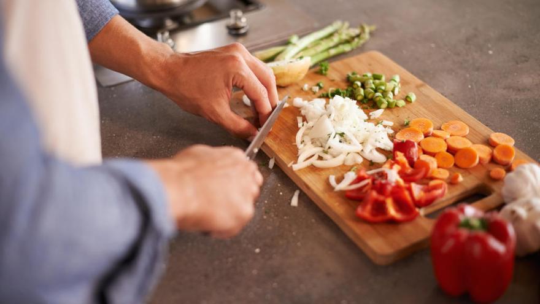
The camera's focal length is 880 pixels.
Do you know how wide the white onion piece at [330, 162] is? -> 0.4 inches
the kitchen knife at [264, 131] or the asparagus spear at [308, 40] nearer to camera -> the kitchen knife
